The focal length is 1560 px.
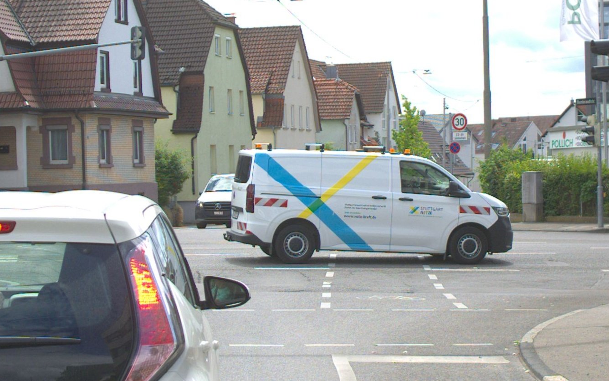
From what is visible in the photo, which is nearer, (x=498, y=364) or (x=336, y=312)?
(x=498, y=364)

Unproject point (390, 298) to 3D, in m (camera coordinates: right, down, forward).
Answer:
(1.12, 1.40, 20.47)

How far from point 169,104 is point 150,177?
3.66 metres

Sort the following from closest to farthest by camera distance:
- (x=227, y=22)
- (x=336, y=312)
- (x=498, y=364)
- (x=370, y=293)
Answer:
(x=498, y=364), (x=336, y=312), (x=370, y=293), (x=227, y=22)

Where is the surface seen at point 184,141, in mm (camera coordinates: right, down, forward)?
(-5791, -2369, 75105)

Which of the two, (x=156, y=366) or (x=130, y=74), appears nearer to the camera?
(x=156, y=366)

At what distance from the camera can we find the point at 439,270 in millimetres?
26192

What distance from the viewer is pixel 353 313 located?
1796 centimetres

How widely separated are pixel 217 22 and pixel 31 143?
1905cm

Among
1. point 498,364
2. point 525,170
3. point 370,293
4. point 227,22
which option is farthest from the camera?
point 227,22

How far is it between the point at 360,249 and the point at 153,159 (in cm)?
4164

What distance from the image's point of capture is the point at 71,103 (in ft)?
203

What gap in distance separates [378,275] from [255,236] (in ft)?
8.35

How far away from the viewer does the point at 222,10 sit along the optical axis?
7878cm

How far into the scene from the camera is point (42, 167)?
62.1 meters

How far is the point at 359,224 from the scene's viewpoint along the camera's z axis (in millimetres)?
26942

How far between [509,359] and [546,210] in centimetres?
3546

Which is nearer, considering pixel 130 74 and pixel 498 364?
pixel 498 364

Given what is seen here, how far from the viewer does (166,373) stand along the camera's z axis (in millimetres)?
4928

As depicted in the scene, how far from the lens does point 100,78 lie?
6190 centimetres

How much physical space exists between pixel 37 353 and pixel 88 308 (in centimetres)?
22

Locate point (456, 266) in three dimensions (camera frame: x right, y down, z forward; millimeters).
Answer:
(2613, 1299, 26969)

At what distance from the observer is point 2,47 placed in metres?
53.9
